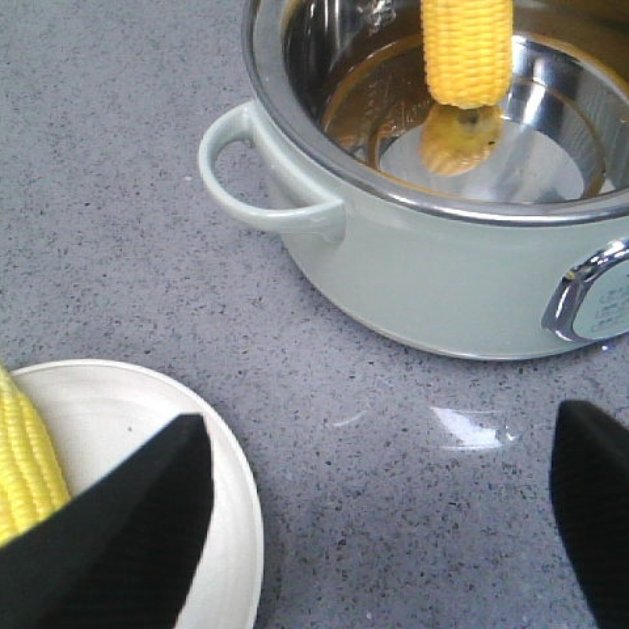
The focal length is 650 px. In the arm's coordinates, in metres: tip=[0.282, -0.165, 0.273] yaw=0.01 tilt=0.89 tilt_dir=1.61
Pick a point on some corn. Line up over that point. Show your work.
Corn: pixel (467, 33)
Where the gripper would land: (384, 573)
Error right in the image ≈ 0.036 m
Error up in the image ≈ 0.203 m
Image right, in the arm's axes = (cos(yaw), sin(yaw)) = (cos(0.01), sin(0.01)) = (1.000, 0.010)
Image up, in the arm's axes = (-sin(yaw), cos(yaw)) = (-0.010, 1.000)
Move = error right × image right + error up × image up = 0.036 × (1.000, 0.010) + 0.203 × (-0.010, 1.000) = (0.034, 0.203) m
New position = tip + move = (0.282, -0.165) + (0.034, 0.203) = (0.316, 0.038) m
Distance to move = √(0.034² + 0.203²) = 0.206 m
Lined up already (within 0.02 m)? 0.206 ≥ 0.02, so no
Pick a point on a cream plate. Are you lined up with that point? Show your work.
Cream plate: pixel (102, 406)
Where the gripper would land: (384, 573)
Error right in the image ≈ -0.142 m
Error up in the image ≈ 0.076 m
Image right, in the arm's axes = (cos(yaw), sin(yaw)) = (cos(0.01), sin(0.01)) = (1.000, 0.010)
Image up, in the arm's axes = (-sin(yaw), cos(yaw)) = (-0.010, 1.000)
Move = error right × image right + error up × image up = -0.142 × (1.000, 0.010) + 0.076 × (-0.010, 1.000) = (-0.143, 0.075) m
New position = tip + move = (0.282, -0.165) + (-0.143, 0.075) = (0.139, -0.090) m
Distance to move = √((-0.143)² + 0.075²) = 0.161 m
Lined up (within 0.02 m)? 0.161 ≥ 0.02, so no
